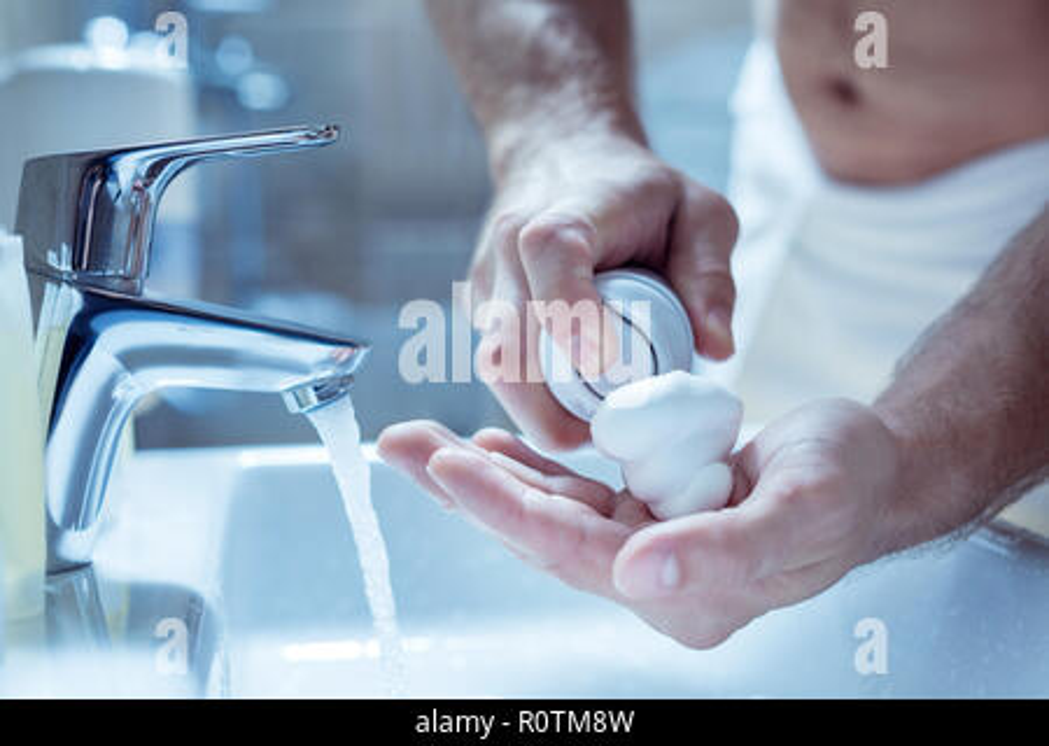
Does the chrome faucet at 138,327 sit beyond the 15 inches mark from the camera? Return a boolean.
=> true
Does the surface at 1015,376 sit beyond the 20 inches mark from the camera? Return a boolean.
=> true
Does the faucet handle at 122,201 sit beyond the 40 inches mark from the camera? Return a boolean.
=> false
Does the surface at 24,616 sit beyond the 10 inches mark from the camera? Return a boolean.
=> true
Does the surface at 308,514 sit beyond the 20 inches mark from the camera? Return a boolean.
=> true
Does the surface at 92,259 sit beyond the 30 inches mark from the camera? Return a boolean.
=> false
